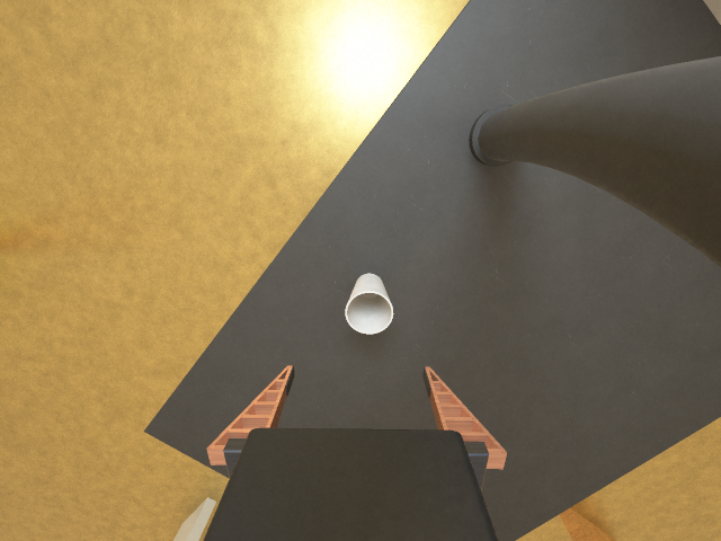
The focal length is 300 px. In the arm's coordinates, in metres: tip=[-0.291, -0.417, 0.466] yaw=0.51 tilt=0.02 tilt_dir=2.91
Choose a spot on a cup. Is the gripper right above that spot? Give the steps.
Cup: pixel (368, 306)
Going straight down, the gripper lands at: (366, 227)
Gap right in the image ≈ 0.006 m
Gap up in the image ≈ -0.144 m
Image right, in the arm's axes = (cos(yaw), sin(yaw)) = (cos(0.51), sin(0.51)) = (0.873, 0.488)
Image up, in the arm's axes = (-sin(yaw), cos(yaw)) = (-0.488, 0.873)
Move = gap right × image right + gap up × image up = 0.006 × (0.873, 0.488) + (-0.144) × (-0.488, 0.873) = (0.076, -0.123) m
New position = tip + move = (-0.291, -0.417) + (0.076, -0.123) = (-0.215, -0.540) m
Length of the move = √(0.076² + (-0.123)²) = 0.145 m
Lined up (within 0.02 m)? 0.145 ≥ 0.02, so no
